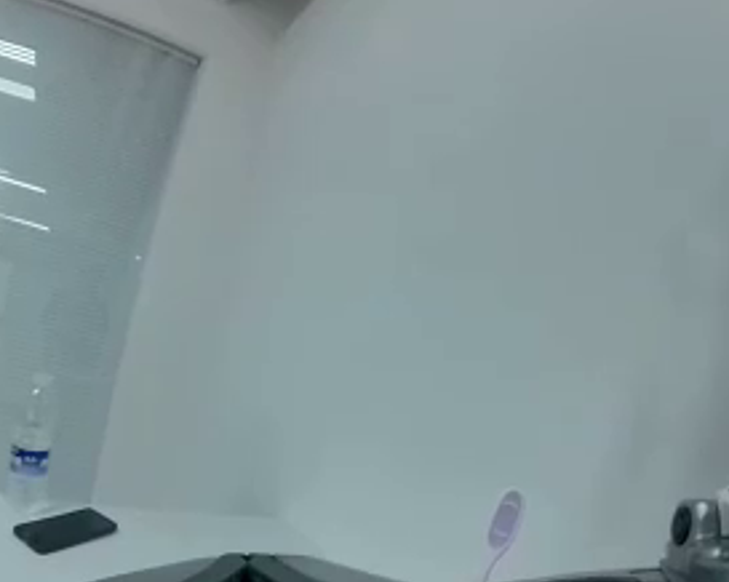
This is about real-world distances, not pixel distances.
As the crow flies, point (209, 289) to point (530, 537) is 1.43 m.
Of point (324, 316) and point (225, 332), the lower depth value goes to point (324, 316).
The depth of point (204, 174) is 1.59 m.
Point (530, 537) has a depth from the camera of 0.47 m.
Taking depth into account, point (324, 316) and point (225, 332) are 0.57 m apart.
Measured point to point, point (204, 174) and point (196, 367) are 0.82 m apart.
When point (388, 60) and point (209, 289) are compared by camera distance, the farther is point (209, 289).
